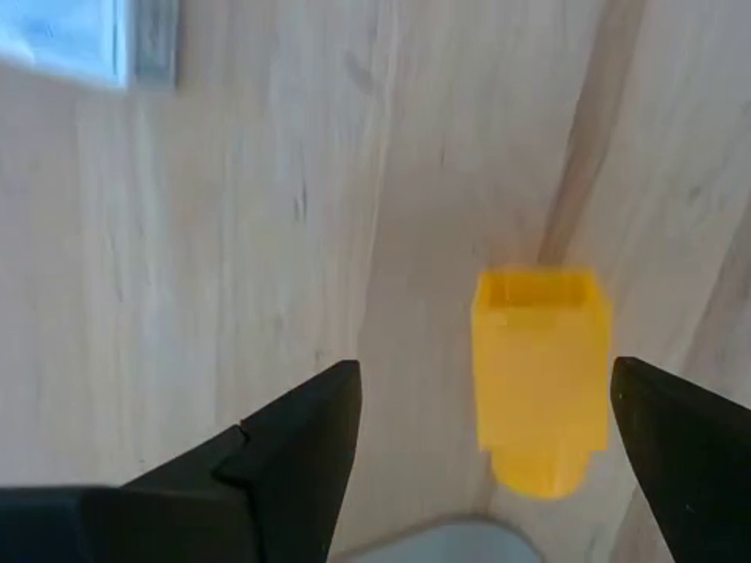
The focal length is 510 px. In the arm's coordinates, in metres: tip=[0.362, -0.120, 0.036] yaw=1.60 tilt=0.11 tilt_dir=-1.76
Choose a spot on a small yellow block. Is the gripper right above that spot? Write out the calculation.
Small yellow block: pixel (542, 322)
Going straight down, the gripper lands at: (484, 348)
Offset right in the image ≈ 0.013 m
Offset up in the image ≈ 0.007 m
Image right, in the arm's axes = (cos(yaw), sin(yaw)) = (cos(1.60), sin(1.60)) = (-0.029, 1.000)
Image up, in the arm's axes = (-sin(yaw), cos(yaw)) = (-1.000, -0.029)
Move = offset right × image right + offset up × image up = 0.013 × (-0.029, 1.000) + 0.007 × (-1.000, -0.029) = (-0.007, 0.013) m
New position = tip + move = (0.362, -0.120) + (-0.007, 0.013) = (0.355, -0.107) m
Length of the move = √((-0.007)² + 0.013²) = 0.015 m
Lined up (within 0.02 m)? 0.015 < 0.02, so yes
